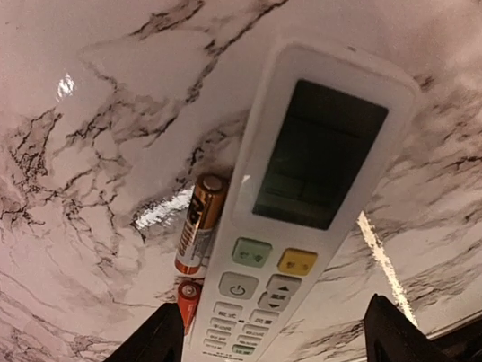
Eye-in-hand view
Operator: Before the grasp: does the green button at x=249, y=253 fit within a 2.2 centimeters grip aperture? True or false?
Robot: true
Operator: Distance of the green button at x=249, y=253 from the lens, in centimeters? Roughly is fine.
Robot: That's 9 centimeters.
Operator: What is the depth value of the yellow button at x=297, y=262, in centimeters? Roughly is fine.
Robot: Depth: 9 centimeters.
